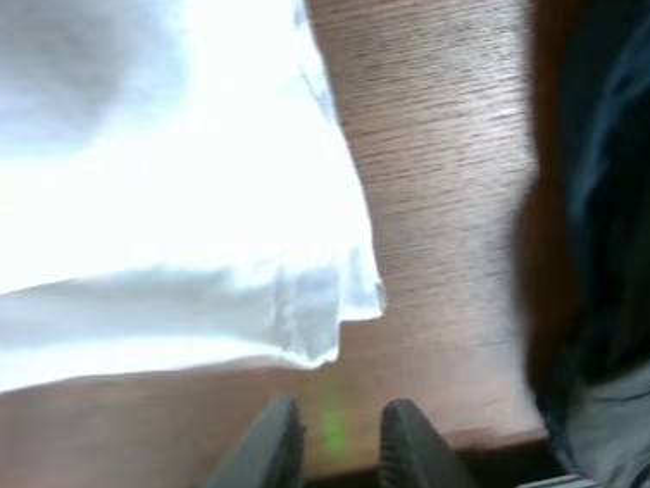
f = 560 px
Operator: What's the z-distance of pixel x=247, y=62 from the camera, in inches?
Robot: 5.1 inches
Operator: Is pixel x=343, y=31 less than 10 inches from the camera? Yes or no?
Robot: Yes
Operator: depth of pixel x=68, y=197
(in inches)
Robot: 6.0 inches
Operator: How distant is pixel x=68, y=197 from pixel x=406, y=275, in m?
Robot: 0.109 meters
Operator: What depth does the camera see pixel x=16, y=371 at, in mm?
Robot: 206 millimeters
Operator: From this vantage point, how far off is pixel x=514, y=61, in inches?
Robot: 5.4 inches
